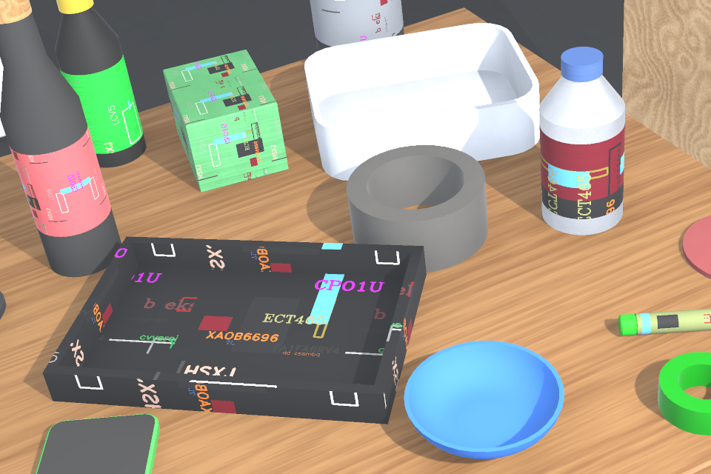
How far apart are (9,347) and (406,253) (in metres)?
0.303

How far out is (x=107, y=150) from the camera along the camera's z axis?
1.045 m

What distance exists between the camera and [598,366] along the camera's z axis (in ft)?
2.524

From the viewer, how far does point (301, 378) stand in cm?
79.0

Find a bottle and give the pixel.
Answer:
(53, 151)

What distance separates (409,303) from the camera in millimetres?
810

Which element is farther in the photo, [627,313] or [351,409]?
[627,313]

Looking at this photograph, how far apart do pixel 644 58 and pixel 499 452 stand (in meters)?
0.793

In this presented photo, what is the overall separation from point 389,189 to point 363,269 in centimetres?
8.9

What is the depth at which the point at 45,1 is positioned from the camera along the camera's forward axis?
305.0 centimetres

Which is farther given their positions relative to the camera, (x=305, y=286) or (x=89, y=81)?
(x=89, y=81)

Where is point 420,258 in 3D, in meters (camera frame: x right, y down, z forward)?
(0.047, 0.015, 0.845)

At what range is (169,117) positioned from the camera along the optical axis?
44.10 inches

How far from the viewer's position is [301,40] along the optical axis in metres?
2.682

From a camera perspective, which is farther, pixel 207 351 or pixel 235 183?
pixel 235 183

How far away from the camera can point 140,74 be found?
263.5cm

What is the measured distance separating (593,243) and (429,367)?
0.654 ft

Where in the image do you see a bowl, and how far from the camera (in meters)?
(484, 399), 0.751 meters

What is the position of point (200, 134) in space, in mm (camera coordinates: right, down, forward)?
(-131, -86, 971)
